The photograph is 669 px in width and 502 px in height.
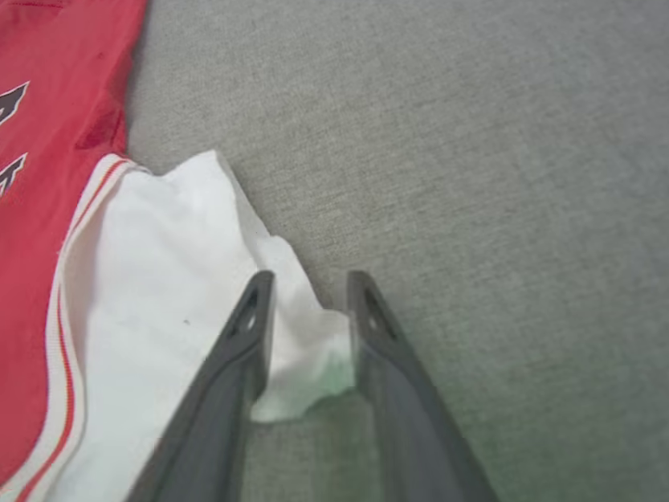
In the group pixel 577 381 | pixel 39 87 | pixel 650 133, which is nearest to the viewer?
pixel 577 381

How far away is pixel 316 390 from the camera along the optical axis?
11.7cm

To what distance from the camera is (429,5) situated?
17.9 centimetres

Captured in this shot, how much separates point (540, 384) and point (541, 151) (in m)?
0.075

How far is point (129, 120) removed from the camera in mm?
193

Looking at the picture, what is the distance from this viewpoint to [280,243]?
13.4 cm

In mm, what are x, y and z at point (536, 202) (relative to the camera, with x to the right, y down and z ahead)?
(63, -15, 128)

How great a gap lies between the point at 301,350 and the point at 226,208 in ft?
0.182

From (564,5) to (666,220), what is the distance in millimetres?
100

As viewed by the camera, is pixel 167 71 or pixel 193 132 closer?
pixel 193 132

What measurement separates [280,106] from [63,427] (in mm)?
149

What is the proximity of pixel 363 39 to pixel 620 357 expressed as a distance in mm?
156

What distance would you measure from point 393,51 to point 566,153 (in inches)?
3.25

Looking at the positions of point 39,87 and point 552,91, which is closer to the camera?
point 552,91

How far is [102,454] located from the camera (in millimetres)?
118

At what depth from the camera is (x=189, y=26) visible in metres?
0.223

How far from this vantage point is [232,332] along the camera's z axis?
0.086 meters

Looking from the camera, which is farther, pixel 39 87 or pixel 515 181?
pixel 39 87

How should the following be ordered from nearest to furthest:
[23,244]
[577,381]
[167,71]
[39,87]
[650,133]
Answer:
1. [577,381]
2. [650,133]
3. [23,244]
4. [167,71]
5. [39,87]

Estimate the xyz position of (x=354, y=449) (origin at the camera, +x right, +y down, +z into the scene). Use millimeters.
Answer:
(6, 57, 112)

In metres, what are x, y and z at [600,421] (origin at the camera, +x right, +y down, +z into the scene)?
(0.068, 0.044, 0.102)

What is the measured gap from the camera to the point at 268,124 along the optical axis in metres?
0.167

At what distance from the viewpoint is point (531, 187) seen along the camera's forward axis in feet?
0.426
